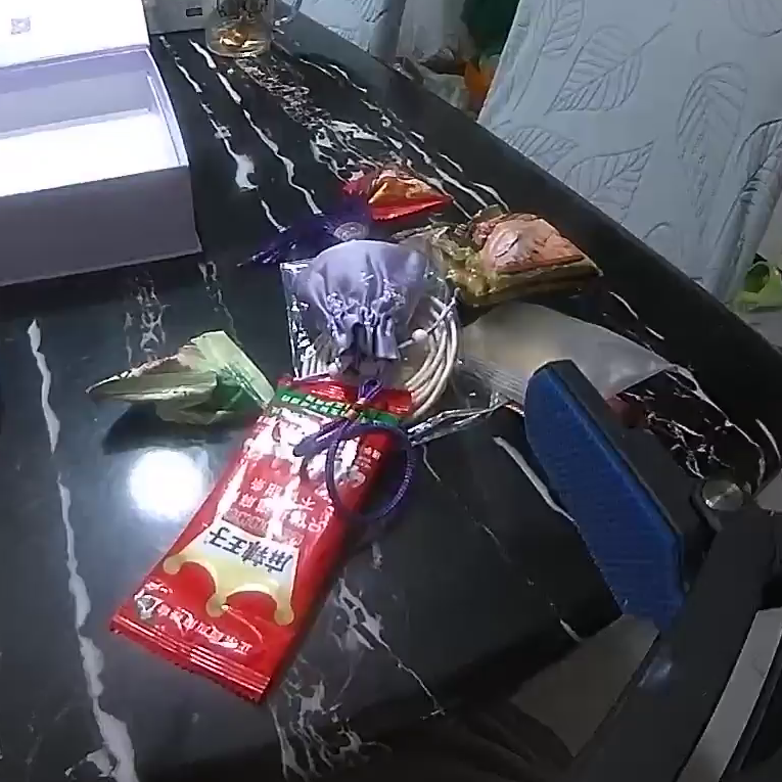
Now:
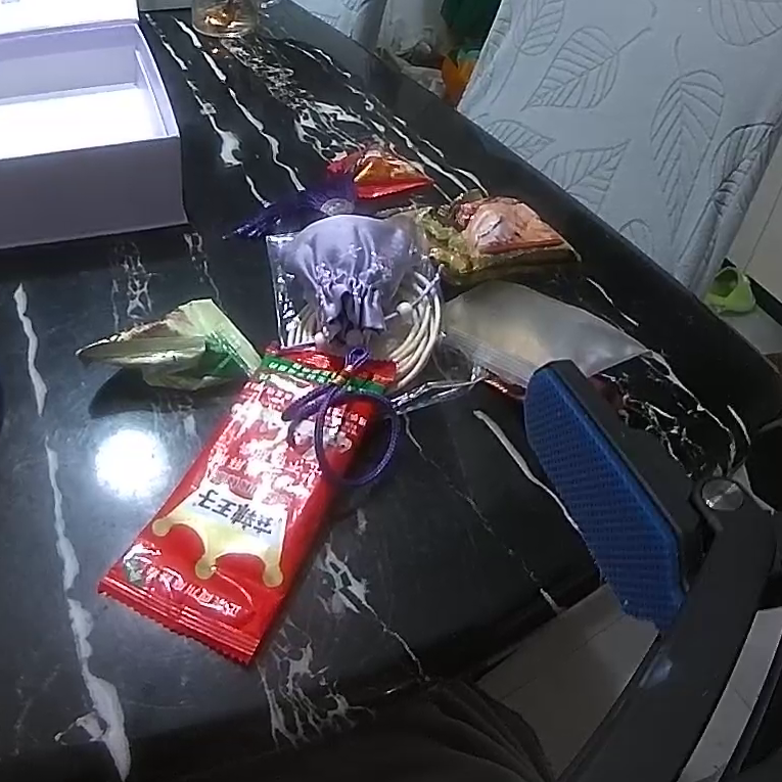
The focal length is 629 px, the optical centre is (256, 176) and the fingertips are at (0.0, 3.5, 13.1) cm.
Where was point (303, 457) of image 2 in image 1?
[316, 492]
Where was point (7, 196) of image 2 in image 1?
[20, 231]
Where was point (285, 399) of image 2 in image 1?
[298, 433]
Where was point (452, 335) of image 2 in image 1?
[469, 361]
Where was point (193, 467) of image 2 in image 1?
[205, 504]
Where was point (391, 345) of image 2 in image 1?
[406, 373]
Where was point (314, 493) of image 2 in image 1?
[327, 528]
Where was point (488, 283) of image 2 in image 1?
[506, 304]
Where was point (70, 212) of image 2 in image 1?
[82, 244]
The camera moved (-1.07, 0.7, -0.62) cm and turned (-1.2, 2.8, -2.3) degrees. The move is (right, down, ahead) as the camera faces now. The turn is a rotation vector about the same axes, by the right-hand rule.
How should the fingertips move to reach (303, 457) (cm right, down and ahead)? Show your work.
Same point in image 1: (316, 492)
Lens distortion: significant, but it mostly cancels in the depth
Without the rotation = (316, 492) rotated by (1.2, -2.8, 2.3) degrees = (272, 476)
Parallax in x = 272 − 303 = -31 px
Pixels from centre = 272 − 256 = 16 px
Depth = (focal length × move right − pixels from centre × move ahead) ÷ parallax = (629 × (-1.07) − 16 × (-0.62)) ÷ (-31) = (-673.03 − (-9.92)) ÷ (-31) = -663.11 ÷ (-31) = 21.4 cm
Right of the camera ≈ 1.7 cm
Down from the camera ≈ 10.3 cm
From the fingertips = (right, down, depth) − fingertips = (1.7, 10.3, 21.4) − (0.0, 3.5, 13.1) = (1.7, 6.8, 8.3) cm
Between the fingers? no
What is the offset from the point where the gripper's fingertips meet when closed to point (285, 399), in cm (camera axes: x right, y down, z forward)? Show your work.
Same point in image 1: (298, 433)
Lens distortion: significant, but it mostly cancels in the depth
Without the rotation = (298, 433) rotated by (1.2, -2.8, 2.3) degrees = (257, 418)
Parallax in x = 257 − 285 = -28 px
Pixels from centre = 257 − 256 = 1 px
Depth = (focal length × move right − pixels from centre × move ahead) ÷ parallax = (629 × (-1.07) − 1 × (-0.62)) ÷ (-28) = (-673.03 − (-0.62)) ÷ (-28) = -672.41 ÷ (-28) = 24.0 cm
Right of the camera ≈ 1.2 cm
Down from the camera ≈ 8.9 cm
From the fingertips = (right, down, depth) − fingertips = (1.2, 8.9, 24.0) − (0.0, 3.5, 13.1) = (1.2, 5.4, 10.9) cm
Between the fingers? no
